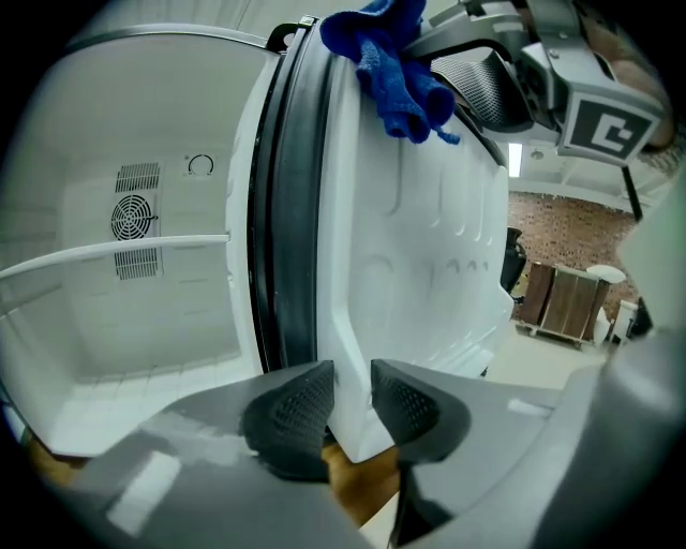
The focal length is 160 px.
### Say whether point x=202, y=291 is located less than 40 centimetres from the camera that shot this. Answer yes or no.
Yes

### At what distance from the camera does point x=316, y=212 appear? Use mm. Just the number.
89

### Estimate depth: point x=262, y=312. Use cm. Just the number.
9.5

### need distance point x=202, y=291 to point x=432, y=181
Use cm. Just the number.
39.3

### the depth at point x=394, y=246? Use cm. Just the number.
13.3

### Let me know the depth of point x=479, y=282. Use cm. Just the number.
23.6

